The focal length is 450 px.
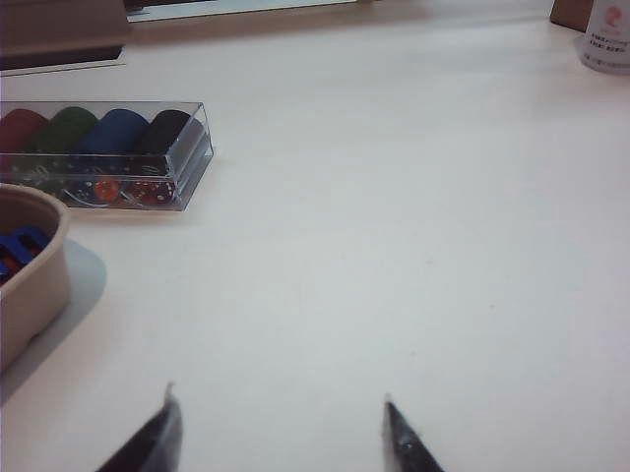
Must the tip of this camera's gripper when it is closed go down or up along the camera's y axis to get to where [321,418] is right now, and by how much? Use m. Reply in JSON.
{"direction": "down", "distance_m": 0.042}

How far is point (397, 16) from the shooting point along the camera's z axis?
589 millimetres

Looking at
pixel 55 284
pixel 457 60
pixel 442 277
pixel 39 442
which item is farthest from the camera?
pixel 457 60

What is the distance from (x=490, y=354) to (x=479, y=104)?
0.854 feet

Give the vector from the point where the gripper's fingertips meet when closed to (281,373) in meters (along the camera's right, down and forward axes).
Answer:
(-0.010, 0.028, 0.114)

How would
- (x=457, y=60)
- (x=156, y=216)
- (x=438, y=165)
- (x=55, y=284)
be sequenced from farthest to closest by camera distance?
(x=457, y=60) > (x=438, y=165) > (x=156, y=216) > (x=55, y=284)

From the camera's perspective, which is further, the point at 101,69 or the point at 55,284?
the point at 101,69

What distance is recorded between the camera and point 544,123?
0.370 meters

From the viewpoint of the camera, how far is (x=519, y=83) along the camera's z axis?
1.402 feet

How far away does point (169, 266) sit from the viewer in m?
0.266

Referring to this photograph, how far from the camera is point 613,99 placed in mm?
395

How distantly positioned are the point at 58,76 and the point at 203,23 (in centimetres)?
20.4

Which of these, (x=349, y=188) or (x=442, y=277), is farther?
(x=349, y=188)

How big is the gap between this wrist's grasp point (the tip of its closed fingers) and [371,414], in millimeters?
110

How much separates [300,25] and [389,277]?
0.449 meters

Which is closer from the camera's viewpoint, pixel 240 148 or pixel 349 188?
pixel 349 188

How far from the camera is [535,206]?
292 millimetres

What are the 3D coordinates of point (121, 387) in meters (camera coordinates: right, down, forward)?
(-0.092, 0.071, 0.209)

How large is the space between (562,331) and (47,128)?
0.354 m

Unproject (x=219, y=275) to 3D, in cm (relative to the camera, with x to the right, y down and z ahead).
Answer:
(-5.9, 2.4, 25.8)

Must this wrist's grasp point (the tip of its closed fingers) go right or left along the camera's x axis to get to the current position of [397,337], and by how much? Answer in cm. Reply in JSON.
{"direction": "right", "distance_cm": 4.7}

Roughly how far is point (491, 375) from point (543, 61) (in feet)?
1.261

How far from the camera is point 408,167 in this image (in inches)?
13.03

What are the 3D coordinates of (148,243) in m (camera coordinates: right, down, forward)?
(-0.109, 0.006, 0.282)

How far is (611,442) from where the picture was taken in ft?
0.592

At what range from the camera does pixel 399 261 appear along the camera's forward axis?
0.261 meters

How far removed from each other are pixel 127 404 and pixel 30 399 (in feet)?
0.154
